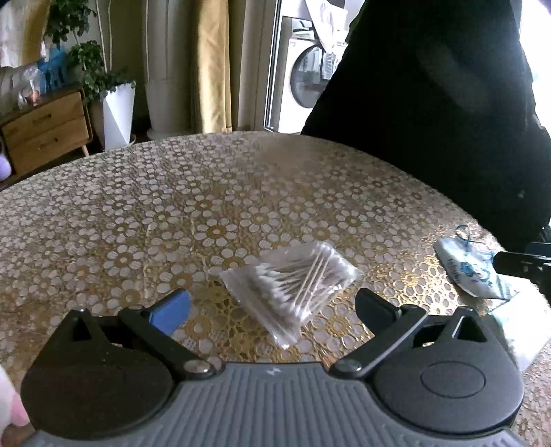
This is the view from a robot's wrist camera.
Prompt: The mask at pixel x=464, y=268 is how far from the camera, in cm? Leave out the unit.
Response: 22.8

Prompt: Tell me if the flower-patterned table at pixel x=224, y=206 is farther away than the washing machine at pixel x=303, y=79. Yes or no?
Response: no

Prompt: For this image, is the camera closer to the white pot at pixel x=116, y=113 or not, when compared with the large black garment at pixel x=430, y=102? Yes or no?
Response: no

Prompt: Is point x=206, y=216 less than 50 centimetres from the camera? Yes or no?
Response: yes

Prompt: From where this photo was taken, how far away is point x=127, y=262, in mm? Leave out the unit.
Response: 214

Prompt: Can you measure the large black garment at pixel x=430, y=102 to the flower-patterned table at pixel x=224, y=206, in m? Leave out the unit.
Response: 0.449

